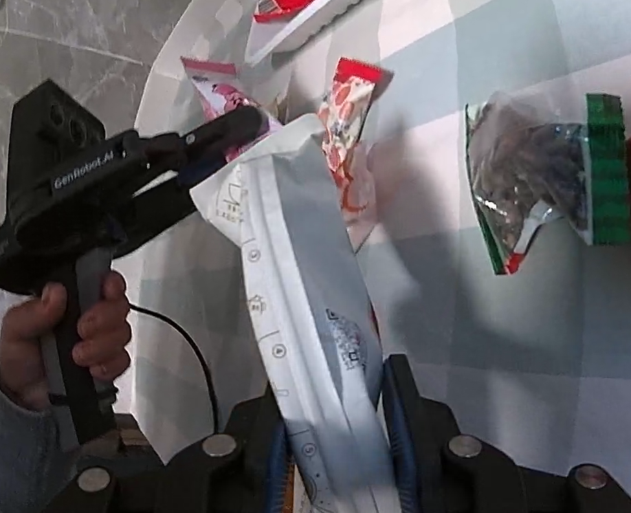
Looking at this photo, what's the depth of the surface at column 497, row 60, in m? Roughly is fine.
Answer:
0.15
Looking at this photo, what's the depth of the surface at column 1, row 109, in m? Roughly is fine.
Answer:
0.51
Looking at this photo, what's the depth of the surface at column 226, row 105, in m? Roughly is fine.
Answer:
0.22
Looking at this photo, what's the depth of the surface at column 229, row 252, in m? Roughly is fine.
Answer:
0.34
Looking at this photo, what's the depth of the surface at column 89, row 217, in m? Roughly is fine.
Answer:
0.20
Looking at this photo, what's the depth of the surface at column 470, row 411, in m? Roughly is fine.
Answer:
0.14
